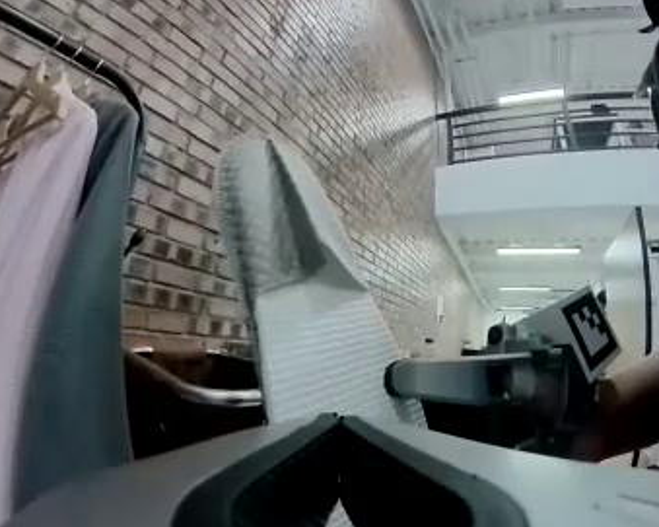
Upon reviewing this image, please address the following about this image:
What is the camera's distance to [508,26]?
338.6 centimetres

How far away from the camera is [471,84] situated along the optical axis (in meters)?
4.214

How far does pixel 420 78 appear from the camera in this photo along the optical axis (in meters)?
3.002

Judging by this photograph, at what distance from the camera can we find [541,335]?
194 millimetres

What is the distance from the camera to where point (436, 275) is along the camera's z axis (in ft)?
10.414

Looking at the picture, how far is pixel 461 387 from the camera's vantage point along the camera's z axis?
0.176 m

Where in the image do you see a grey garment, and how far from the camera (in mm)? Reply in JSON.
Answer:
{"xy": [84, 327], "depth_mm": 199}

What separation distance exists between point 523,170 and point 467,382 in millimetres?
3348

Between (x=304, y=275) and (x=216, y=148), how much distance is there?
819 millimetres

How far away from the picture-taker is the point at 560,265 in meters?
4.120

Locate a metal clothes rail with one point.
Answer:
(6,16)

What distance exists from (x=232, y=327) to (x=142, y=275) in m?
0.323

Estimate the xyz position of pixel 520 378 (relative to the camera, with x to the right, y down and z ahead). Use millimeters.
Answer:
(131, 78, 172)

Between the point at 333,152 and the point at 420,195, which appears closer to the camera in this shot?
the point at 333,152

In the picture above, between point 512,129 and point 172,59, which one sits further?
point 512,129

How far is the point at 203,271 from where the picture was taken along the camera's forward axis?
80.2cm

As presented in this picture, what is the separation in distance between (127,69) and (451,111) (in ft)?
12.496

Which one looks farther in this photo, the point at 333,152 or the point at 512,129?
the point at 512,129

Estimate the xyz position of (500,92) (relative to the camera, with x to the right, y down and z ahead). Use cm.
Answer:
(284.2, -290.7, 414.3)
